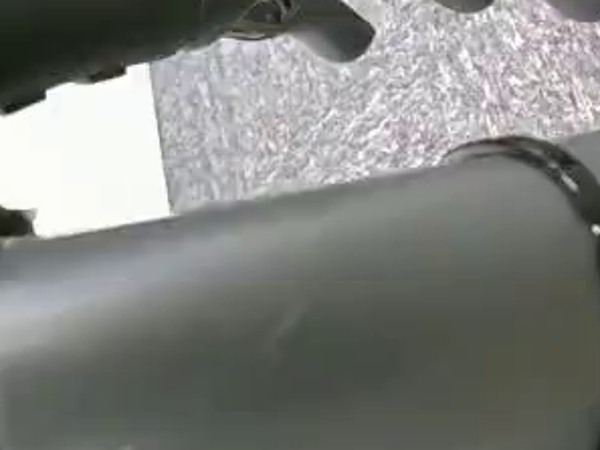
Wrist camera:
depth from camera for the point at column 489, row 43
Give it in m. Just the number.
0.87
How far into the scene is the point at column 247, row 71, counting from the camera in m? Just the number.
1.29
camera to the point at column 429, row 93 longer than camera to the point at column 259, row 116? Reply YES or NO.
NO.
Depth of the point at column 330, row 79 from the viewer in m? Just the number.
1.11
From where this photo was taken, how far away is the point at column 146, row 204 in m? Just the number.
1.44
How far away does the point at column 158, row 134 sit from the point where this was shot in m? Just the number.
1.51
